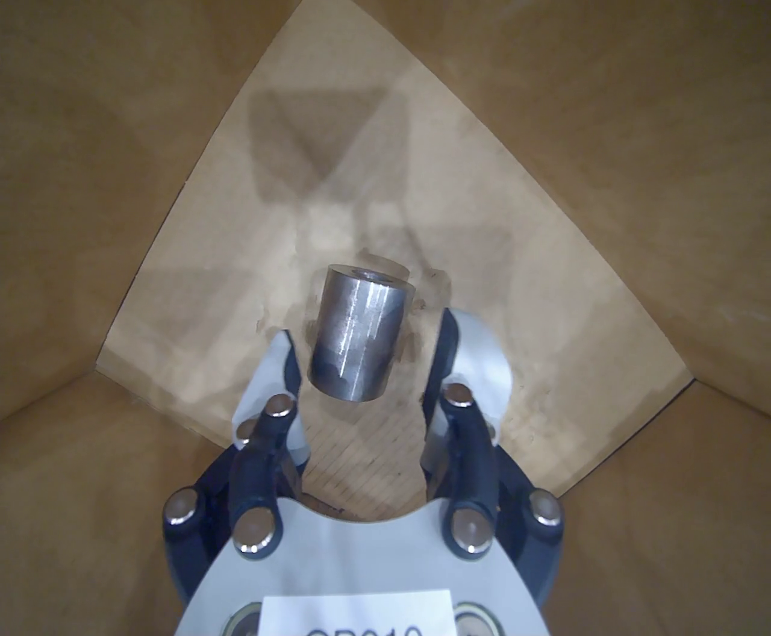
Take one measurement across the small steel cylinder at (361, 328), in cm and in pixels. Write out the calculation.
Actual size ≈ 3.1 cm
Edges: (317, 317), (399, 338)
Apparent size = sqrt((399 - 317)^2 + (338 - 317)^2) = 85 px
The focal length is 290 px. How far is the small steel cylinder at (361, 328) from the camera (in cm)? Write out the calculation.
Distance = focal length * actual size / apparent size = 290 * 3.1 / 85 = 10.6 cm
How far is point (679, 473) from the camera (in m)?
0.146
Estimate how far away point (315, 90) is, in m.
0.115
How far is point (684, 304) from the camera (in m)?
0.117
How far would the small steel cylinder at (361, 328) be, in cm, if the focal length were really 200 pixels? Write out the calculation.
Distance = focal length * actual size / apparent size = 200 * 3.1 / 85 = 7.3 cm
